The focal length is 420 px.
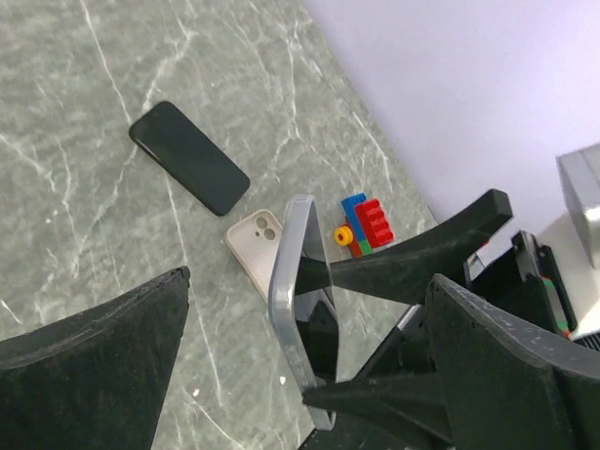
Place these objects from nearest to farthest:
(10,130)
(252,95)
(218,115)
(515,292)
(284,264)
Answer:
1. (284,264)
2. (515,292)
3. (10,130)
4. (218,115)
5. (252,95)

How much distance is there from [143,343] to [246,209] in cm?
44.0

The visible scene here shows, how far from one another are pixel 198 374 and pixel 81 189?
22.8 cm

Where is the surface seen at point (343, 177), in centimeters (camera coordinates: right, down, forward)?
(7.0, -7.6, 66.6)

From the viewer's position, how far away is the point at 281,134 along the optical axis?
0.619m

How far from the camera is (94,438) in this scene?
8.9 centimetres

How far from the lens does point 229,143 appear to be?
0.565 m

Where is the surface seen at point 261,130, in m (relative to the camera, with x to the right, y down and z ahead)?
(-0.053, -0.134, 0.601)

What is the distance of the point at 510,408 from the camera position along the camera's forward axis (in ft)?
0.260

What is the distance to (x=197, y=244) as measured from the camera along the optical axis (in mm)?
498

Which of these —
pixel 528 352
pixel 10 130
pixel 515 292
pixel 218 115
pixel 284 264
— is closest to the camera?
pixel 528 352

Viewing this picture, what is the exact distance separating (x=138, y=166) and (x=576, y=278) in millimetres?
441

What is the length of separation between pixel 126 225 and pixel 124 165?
70 millimetres

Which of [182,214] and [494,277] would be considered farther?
[182,214]

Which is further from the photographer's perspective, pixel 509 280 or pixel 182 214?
pixel 182 214

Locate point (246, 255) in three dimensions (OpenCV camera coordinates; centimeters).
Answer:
(-6.6, 3.8, 52.9)

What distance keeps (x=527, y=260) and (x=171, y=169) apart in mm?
404

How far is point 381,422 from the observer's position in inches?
8.81

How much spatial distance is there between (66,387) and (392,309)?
0.601 m

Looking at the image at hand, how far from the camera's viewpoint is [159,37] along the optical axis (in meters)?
0.552

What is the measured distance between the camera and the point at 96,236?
440 mm

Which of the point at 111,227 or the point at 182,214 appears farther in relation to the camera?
the point at 182,214

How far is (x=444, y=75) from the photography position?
67.4 centimetres
